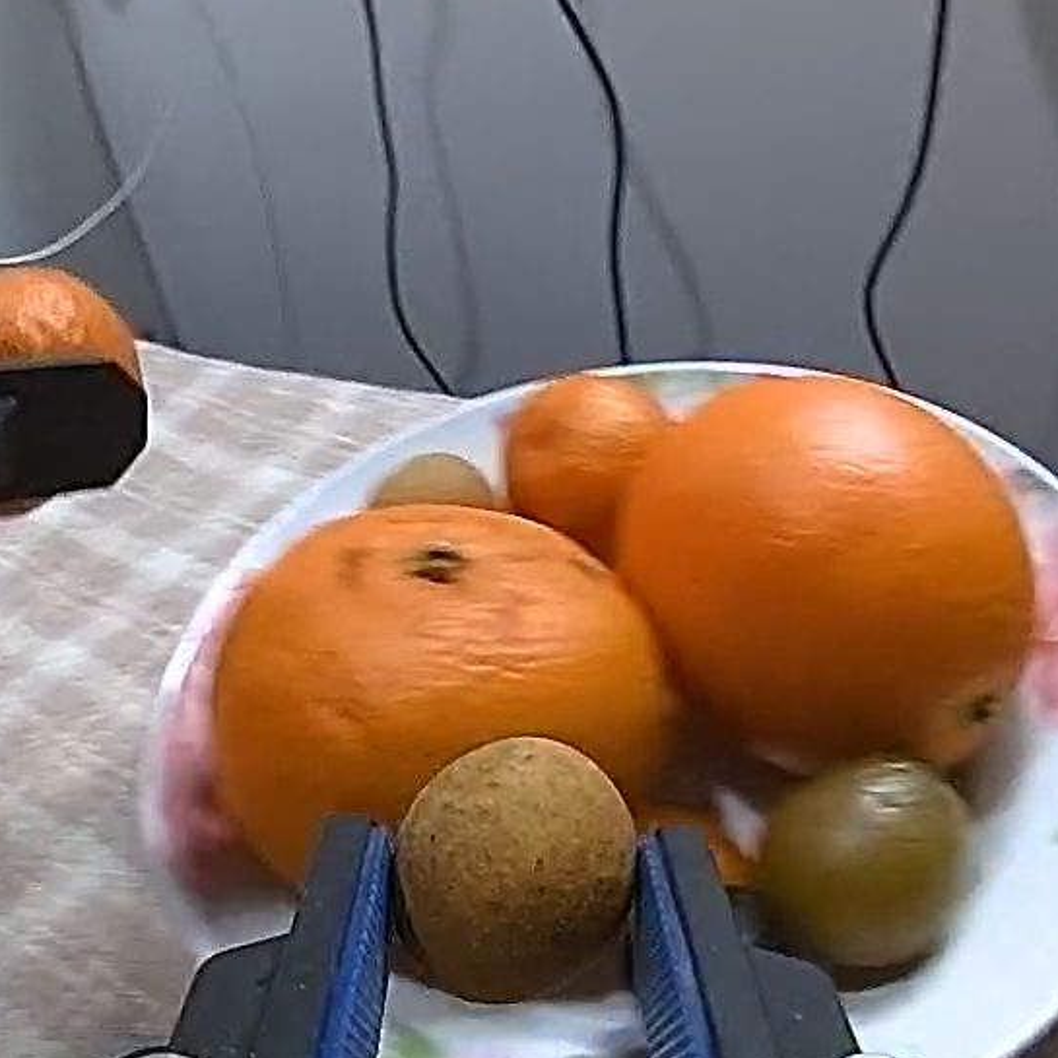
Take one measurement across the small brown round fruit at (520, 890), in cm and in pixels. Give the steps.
Real size ≈ 2.7 cm
Opposite edges: (506, 741), (531, 1002)
Size in the image = √((531 − 506)² + (1002 − 741)²) = 262 px
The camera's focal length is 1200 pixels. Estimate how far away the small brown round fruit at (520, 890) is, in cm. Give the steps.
Depth = focal length × real size ÷ size in the image = 1200 × 2.7 ÷ 262 = 12.4 cm
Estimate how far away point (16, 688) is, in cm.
27.1
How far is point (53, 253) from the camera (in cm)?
60.3
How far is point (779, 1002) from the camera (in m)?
0.091
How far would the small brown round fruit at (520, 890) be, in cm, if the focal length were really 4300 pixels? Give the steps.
Depth = focal length × real size ÷ size in the image = 4300 × 2.7 ÷ 262 = 44.3 cm
